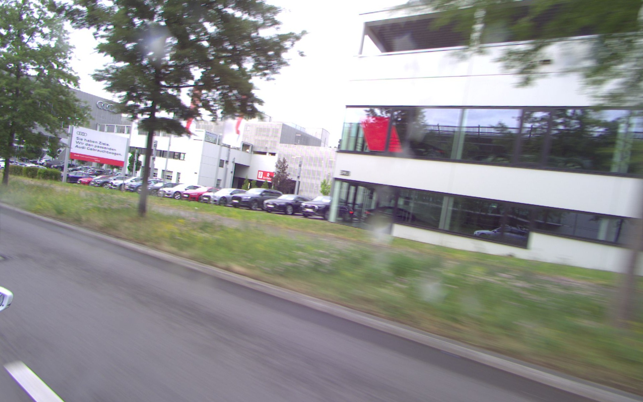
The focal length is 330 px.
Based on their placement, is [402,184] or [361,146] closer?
[402,184]

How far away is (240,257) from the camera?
6.93m

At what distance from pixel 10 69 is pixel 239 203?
13.7 meters

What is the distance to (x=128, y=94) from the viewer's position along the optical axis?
8.84 meters

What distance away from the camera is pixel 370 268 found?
6.15 metres

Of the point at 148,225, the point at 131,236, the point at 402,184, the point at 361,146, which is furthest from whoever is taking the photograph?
the point at 361,146

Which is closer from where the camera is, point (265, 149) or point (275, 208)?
point (275, 208)

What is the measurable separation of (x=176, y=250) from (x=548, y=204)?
14161mm

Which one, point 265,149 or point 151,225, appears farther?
point 265,149

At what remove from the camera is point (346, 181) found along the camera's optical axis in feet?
61.2

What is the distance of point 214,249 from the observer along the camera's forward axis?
7.69m

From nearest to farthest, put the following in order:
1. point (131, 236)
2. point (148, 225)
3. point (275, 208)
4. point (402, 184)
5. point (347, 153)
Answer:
point (131, 236), point (148, 225), point (402, 184), point (347, 153), point (275, 208)

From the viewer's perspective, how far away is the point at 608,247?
12679mm

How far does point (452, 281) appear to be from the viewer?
552 cm

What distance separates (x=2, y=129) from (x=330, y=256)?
18261mm

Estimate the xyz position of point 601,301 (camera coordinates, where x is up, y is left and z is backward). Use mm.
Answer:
(-1403, -4443, -5264)

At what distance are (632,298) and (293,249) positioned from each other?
562cm

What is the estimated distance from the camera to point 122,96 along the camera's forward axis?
8873mm

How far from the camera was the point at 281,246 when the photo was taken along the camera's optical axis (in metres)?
7.38

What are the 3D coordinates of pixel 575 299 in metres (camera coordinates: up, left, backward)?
(-1.40, -4.09, -5.36)

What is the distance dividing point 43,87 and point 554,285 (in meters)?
24.4

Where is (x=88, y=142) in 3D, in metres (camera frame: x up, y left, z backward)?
(7.27, 26.50, -37.30)

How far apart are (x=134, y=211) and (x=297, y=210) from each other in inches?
488
